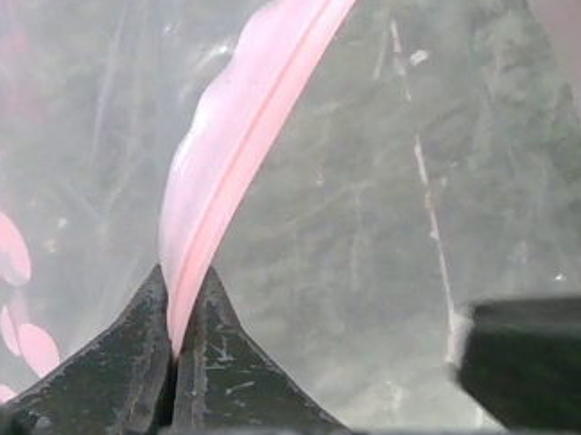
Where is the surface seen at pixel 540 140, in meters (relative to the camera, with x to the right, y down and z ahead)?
(0.113, -0.035, 0.362)

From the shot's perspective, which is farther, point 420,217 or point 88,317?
point 88,317

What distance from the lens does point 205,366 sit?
0.093 metres

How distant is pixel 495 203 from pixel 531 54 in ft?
0.233

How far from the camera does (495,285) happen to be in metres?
0.363

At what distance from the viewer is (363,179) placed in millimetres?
379

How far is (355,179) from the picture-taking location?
0.380m

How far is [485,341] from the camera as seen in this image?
9.3cm

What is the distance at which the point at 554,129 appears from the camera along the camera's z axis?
0.361 meters

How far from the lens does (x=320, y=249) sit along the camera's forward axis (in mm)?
382

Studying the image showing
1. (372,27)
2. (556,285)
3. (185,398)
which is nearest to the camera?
(185,398)

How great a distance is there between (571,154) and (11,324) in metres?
0.297

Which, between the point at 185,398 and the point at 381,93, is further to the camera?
the point at 381,93

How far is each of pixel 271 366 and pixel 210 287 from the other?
0.117 feet

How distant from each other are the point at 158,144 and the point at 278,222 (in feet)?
0.234

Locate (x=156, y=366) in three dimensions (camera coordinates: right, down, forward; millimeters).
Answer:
(-16, 18, 93)

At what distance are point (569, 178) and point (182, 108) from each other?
0.182m

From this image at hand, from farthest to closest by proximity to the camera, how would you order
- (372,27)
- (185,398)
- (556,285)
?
(372,27), (556,285), (185,398)

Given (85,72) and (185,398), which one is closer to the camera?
(185,398)

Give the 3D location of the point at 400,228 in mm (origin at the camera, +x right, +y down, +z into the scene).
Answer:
(51, 5, 375)

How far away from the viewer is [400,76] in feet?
1.240

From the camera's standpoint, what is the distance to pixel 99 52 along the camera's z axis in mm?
396

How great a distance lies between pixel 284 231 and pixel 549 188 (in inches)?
4.90
